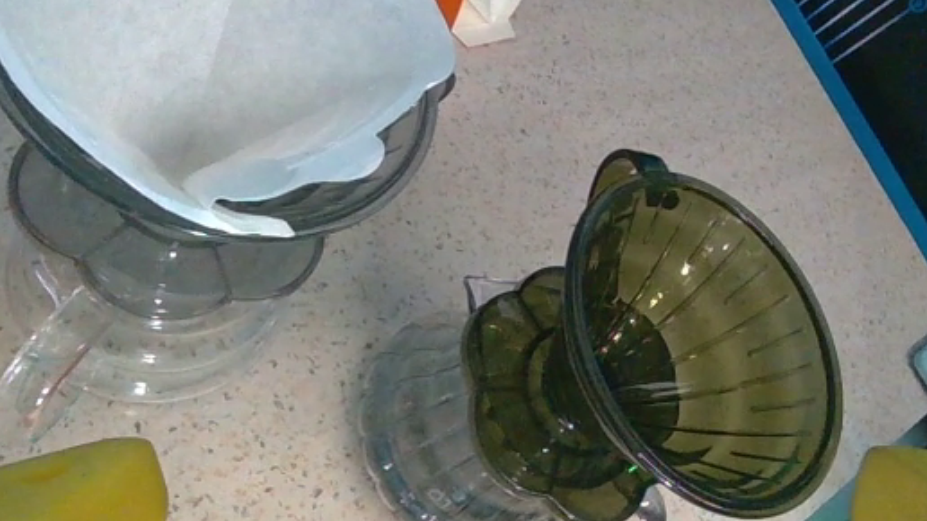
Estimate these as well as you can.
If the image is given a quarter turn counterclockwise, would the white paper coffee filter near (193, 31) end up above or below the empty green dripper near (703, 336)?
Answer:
below
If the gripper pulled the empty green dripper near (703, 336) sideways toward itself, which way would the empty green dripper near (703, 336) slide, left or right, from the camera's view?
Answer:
left
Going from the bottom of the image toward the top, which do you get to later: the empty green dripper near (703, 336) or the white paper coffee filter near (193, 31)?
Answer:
the white paper coffee filter
